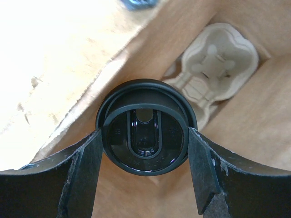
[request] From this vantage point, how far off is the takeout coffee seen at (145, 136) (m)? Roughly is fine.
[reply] 0.15
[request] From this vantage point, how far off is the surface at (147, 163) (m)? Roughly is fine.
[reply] 0.15
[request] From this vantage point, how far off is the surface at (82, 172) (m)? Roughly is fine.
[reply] 0.09
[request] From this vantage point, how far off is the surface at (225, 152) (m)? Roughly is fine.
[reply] 0.09
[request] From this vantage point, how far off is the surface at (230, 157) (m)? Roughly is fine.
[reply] 0.08
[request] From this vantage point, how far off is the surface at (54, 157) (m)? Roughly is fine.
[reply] 0.09
